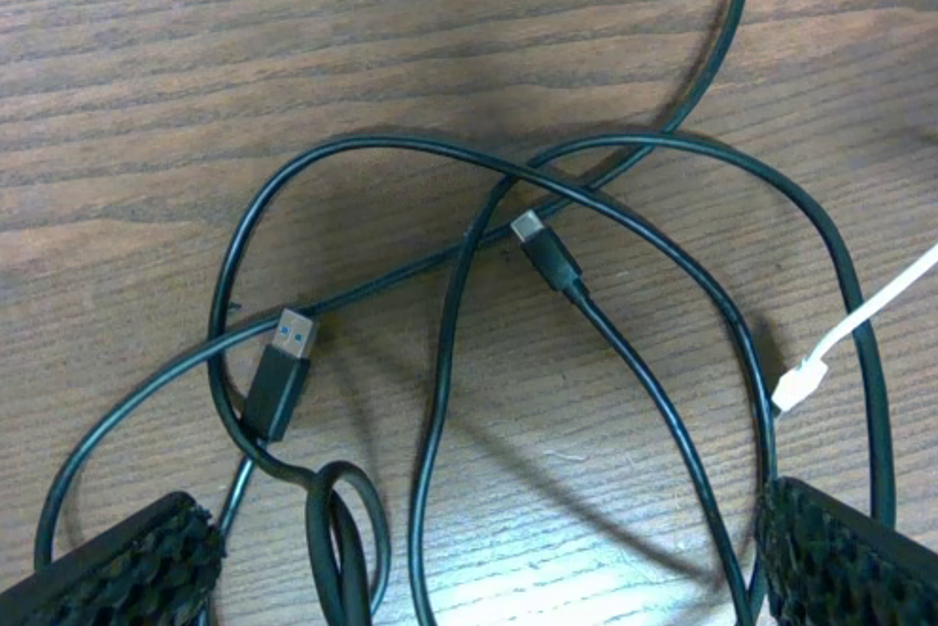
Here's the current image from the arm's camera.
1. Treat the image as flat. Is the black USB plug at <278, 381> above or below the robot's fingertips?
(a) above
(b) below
a
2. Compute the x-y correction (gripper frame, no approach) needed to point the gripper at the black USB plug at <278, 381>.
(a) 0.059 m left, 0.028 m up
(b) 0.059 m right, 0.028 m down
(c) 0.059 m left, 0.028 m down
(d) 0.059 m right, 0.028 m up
c
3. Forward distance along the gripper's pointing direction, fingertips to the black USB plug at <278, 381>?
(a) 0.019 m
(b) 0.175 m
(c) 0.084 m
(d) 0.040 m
c
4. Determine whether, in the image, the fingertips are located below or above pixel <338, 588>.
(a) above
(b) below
a
